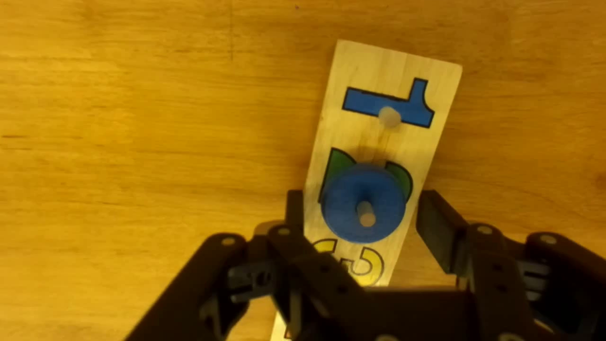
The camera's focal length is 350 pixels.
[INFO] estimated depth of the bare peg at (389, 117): 5.9 inches
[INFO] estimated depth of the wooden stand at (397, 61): 5.7 inches
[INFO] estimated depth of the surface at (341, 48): 5.7 inches
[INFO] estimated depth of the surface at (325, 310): 3.2 inches
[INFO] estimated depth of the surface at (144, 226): 7.3 inches
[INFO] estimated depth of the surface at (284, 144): 6.5 inches
